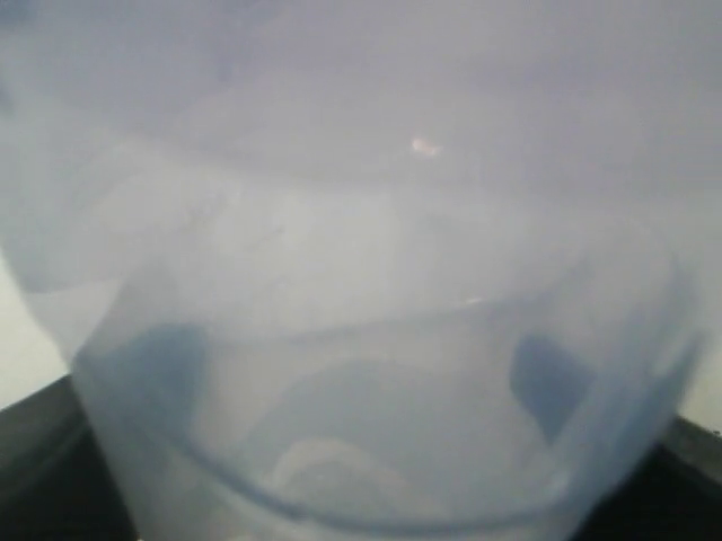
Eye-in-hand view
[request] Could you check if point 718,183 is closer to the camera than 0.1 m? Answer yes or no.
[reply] No
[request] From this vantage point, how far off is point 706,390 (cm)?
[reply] 17.9 cm
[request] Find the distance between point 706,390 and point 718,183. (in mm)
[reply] 118 mm
